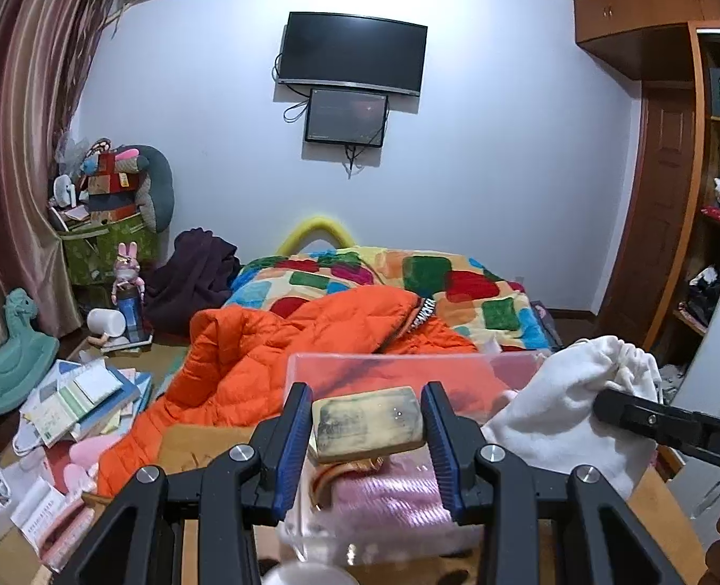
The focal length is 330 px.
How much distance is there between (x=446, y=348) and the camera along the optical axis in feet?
1.531

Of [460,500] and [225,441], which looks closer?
[460,500]

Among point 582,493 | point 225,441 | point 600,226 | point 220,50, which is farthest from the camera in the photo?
point 600,226

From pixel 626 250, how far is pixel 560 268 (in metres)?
0.576

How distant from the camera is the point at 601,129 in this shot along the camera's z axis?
5.185 feet

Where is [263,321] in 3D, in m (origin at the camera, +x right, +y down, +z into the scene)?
(-0.139, 0.041, 0.453)

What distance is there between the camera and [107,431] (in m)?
0.467

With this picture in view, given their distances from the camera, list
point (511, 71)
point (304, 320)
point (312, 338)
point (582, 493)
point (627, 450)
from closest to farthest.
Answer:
1. point (582, 493)
2. point (627, 450)
3. point (312, 338)
4. point (304, 320)
5. point (511, 71)

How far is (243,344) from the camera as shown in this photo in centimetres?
44.4

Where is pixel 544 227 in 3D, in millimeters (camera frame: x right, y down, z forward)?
(1200, -443, 1872)

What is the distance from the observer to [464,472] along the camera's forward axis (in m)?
0.069

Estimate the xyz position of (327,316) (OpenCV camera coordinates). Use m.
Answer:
(-0.041, 0.030, 0.407)

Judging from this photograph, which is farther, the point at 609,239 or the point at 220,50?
the point at 609,239

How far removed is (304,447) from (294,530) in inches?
3.00

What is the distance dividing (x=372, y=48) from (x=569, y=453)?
179.9 cm

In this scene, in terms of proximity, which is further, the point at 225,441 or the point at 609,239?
the point at 609,239

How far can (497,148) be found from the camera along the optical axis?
1647mm

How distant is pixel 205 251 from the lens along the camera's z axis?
0.943m

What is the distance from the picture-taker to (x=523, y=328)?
755mm

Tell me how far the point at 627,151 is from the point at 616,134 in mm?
178

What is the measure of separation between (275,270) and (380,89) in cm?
113.5

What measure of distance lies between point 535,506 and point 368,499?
3.98 inches

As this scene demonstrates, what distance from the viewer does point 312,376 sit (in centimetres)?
26.8
